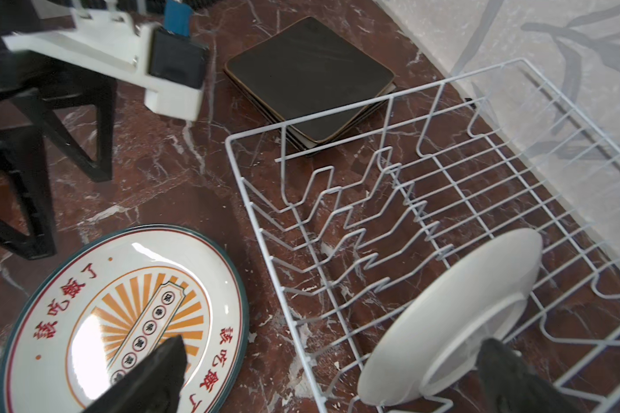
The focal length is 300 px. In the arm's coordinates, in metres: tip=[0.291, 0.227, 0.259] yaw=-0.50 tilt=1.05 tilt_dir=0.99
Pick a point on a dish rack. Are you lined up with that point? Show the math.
Dish rack: pixel (369, 210)
Going straight down, the gripper lands at: (290, 375)
Error right in the image ≈ 0.097 m
Error up in the image ≈ 0.183 m
Image right, in the arm's axes = (cos(yaw), sin(yaw)) = (cos(-0.50), sin(-0.50)) = (0.878, -0.479)
Image up, in the arm's axes = (-sin(yaw), cos(yaw)) = (0.479, 0.878)
Move = error right · image right + error up · image up = 0.097 · (0.878, -0.479) + 0.183 · (0.479, 0.878) = (0.173, 0.114) m
Target = tip + move = (0.291, 0.227) + (0.173, 0.114) = (0.464, 0.341) m
Length of the move = √(0.173² + 0.114²) = 0.207 m
Lined up (within 0.02 m)? 0.207 ≥ 0.02, so no
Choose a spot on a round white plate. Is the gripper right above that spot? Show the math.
Round white plate: pixel (468, 308)
Going straight down, the gripper lands at: (290, 375)
Error right in the image ≈ 0.108 m
Error up in the image ≈ 0.030 m
Image right, in the arm's axes = (cos(yaw), sin(yaw)) = (cos(-0.50), sin(-0.50)) = (0.878, -0.479)
Image up, in the arm's axes = (-sin(yaw), cos(yaw)) = (0.479, 0.878)
Move = error right · image right + error up · image up = 0.108 · (0.878, -0.479) + 0.030 · (0.479, 0.878) = (0.109, -0.025) m
Target = tip + move = (0.291, 0.227) + (0.109, -0.025) = (0.400, 0.202) m
Length of the move = √(0.109² + (-0.025)²) = 0.112 m
Lined up (within 0.02 m)? 0.112 ≥ 0.02, so no
